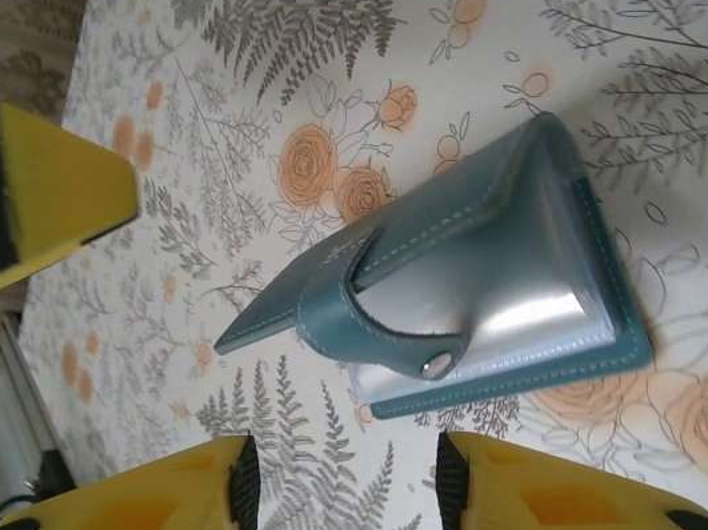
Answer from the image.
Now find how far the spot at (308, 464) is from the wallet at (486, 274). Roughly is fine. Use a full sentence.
From the wallet at (486, 274) to the spot at (308, 464) it is 13 centimetres.
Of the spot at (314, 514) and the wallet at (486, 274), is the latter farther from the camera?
no
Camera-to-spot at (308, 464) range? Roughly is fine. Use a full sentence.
The camera is separated from the spot at (308, 464) by 24 centimetres.
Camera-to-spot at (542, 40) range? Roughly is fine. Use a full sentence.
The spot at (542, 40) is at a depth of 17 centimetres.
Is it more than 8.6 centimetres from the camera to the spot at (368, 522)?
yes
